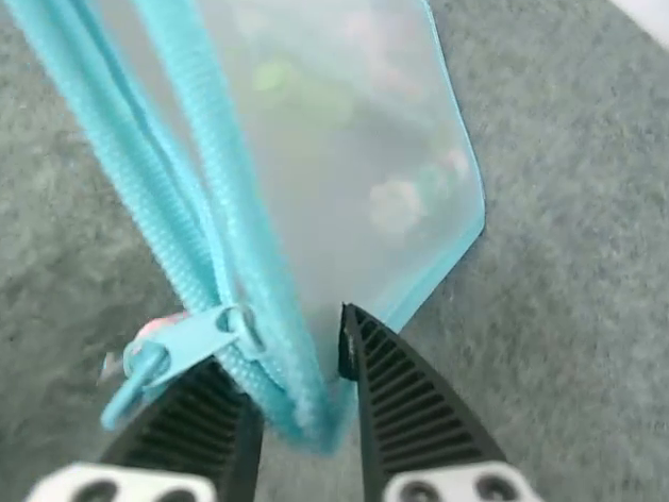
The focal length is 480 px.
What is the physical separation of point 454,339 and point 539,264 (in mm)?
68

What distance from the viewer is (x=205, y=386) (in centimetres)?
10.1

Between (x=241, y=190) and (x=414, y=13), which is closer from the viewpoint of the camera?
(x=241, y=190)

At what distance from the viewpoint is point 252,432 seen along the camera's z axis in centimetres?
10.0

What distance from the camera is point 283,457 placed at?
0.740ft

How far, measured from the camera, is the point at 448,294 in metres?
0.255

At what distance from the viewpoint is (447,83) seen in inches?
11.00

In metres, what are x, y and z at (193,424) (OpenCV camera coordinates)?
(-0.027, 0.033, 0.091)

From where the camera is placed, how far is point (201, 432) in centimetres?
9.0

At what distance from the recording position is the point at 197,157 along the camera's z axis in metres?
0.103

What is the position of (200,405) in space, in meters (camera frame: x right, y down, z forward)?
(-0.026, 0.031, 0.096)

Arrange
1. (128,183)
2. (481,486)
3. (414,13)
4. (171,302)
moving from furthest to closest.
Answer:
(414,13)
(171,302)
(128,183)
(481,486)

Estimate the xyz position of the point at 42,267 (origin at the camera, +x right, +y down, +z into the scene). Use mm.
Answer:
(-135, 8, 225)

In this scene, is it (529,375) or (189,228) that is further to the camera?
(529,375)

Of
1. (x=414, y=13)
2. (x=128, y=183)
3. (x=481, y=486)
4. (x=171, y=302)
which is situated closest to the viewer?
(x=481, y=486)

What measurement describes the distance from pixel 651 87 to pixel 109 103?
1.114 feet

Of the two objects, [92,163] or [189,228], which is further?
[92,163]

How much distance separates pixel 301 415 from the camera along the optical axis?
115mm

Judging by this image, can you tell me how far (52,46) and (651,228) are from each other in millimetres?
312

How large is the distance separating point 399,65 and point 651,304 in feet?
0.653

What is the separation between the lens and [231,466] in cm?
8.5

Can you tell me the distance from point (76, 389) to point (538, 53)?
0.317 meters

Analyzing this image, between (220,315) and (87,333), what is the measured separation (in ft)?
0.489
